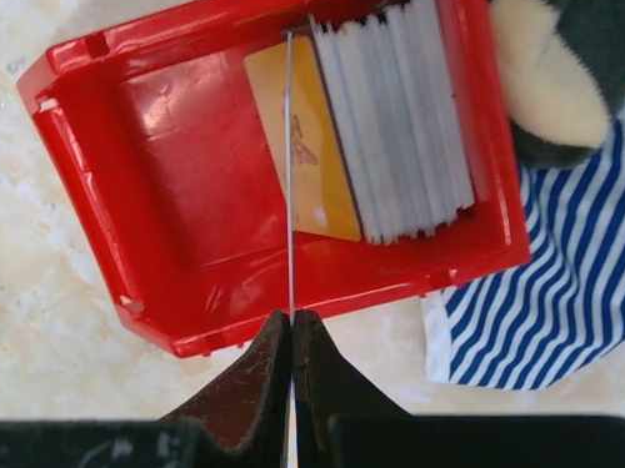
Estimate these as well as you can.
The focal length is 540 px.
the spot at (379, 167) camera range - 212 millimeters
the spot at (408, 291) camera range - 203 millimeters
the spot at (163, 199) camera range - 266 millimeters
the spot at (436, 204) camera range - 214 millimeters
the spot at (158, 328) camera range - 225 millimeters
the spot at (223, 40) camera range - 223 millimeters
